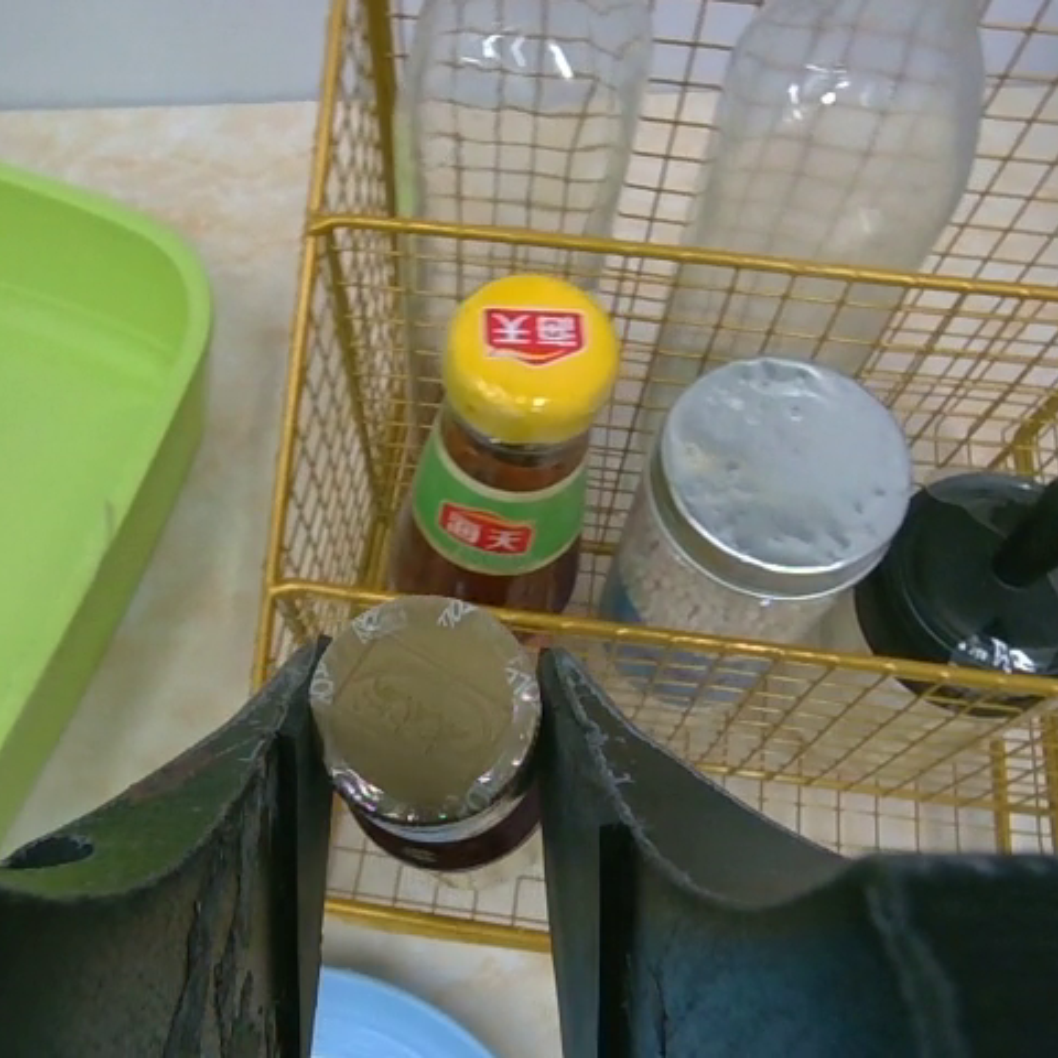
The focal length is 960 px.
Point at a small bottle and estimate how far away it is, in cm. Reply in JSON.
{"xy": [488, 534], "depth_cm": 21.2}
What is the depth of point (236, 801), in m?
0.086
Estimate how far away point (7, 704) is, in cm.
30.0
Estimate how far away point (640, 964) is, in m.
0.068
